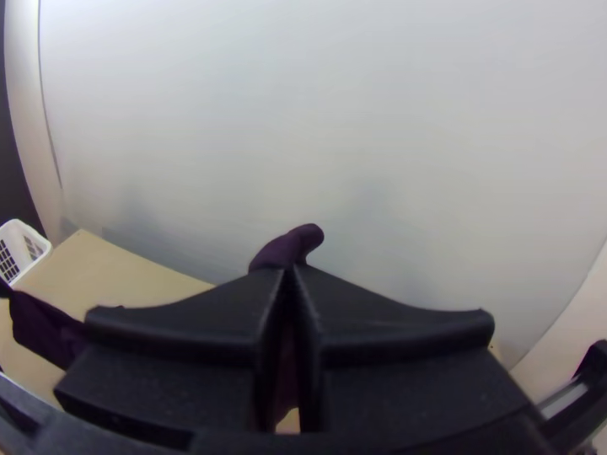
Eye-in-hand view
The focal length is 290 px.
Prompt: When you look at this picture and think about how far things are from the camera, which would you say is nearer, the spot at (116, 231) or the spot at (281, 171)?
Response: spot at (281, 171)

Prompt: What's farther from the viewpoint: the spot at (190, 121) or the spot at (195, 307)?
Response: spot at (190, 121)

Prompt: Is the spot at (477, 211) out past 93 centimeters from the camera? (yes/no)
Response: No.

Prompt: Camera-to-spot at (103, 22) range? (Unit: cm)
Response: 48.2

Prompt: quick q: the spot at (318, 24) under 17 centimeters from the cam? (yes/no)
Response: No.

